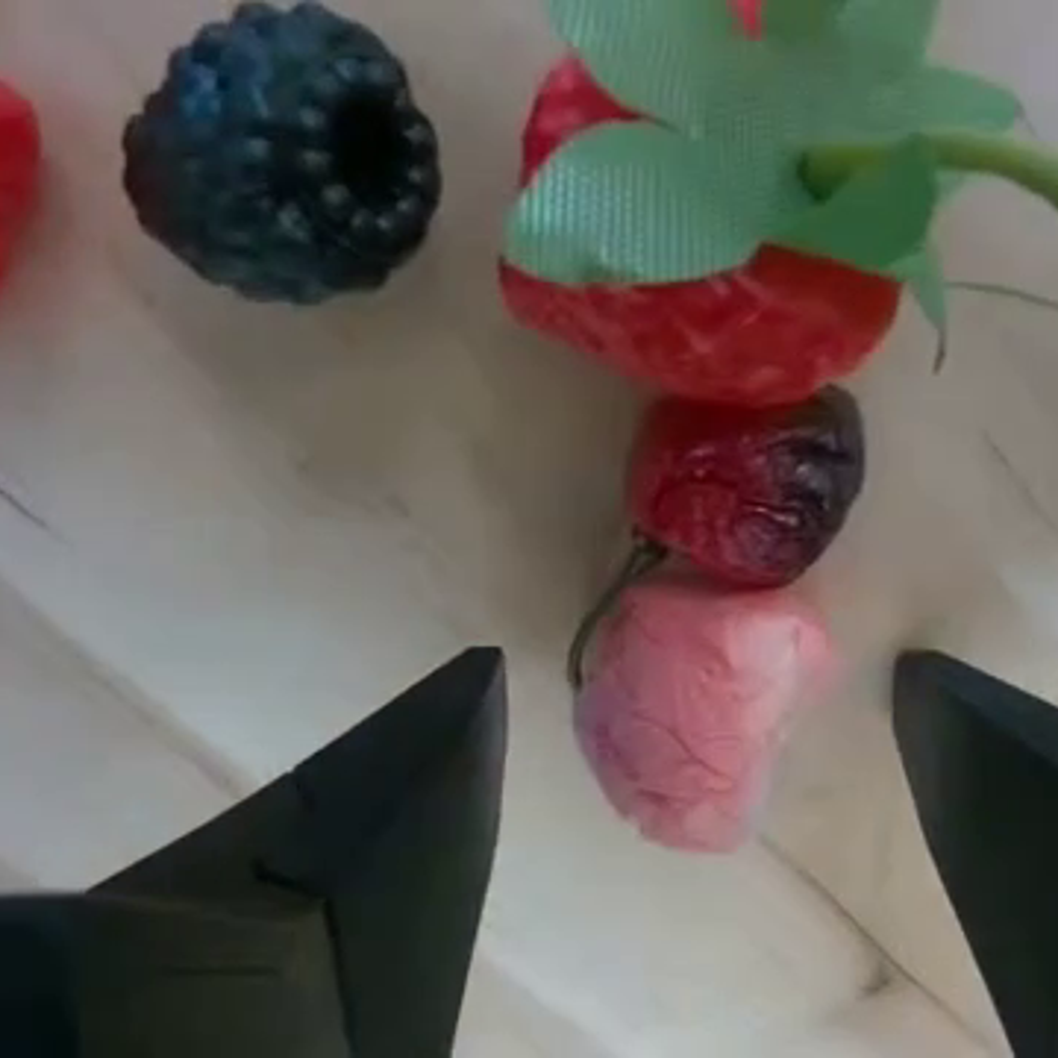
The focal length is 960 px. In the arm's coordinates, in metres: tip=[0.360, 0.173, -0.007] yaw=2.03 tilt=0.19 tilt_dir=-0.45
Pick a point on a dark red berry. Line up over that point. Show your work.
Dark red berry: at (750, 483)
Spot straight below the gripper: (733, 694)
Error right in the image ~ 0.001 m
Error up in the image ~ 0.029 m
Image right, in the arm's axes = (cos(yaw), sin(yaw)) = (cos(2.03), sin(2.03)) = (-0.443, 0.896)
Image up, in the arm's axes = (-sin(yaw), cos(yaw)) = (-0.896, -0.443)
Move = error right * image right + error up * image up = 0.001 * (-0.443, 0.896) + 0.029 * (-0.896, -0.443) = (-0.026, -0.012) m
New position = tip + move = (0.360, 0.173) + (-0.026, -0.012) = (0.334, 0.161) m
Length of the move = sqrt((-0.026)**2 + (-0.012)**2) = 0.029 m
Lined up to begin with (within 0.02 m)? 0.029 >= 0.02, so no
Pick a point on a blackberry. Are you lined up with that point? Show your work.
Blackberry: at (280, 148)
Spot straight below the gripper: (733, 694)
Error right in the image ~ -0.039 m
Error up in the image ~ 0.058 m
Image right, in the arm's axes = (cos(yaw), sin(yaw)) = (cos(2.03), sin(2.03)) = (-0.443, 0.896)
Image up, in the arm's axes = (-sin(yaw), cos(yaw)) = (-0.896, -0.443)
Move = error right * image right + error up * image up = -0.039 * (-0.443, 0.896) + 0.058 * (-0.896, -0.443) = (-0.035, -0.061) m
New position = tip + move = (0.360, 0.173) + (-0.035, -0.061) = (0.325, 0.112) m
Length of the move = sqrt((-0.035)**2 + (-0.061)**2) = 0.070 m
Lined up (within 0.02 m)? 0.070 >= 0.02, so no
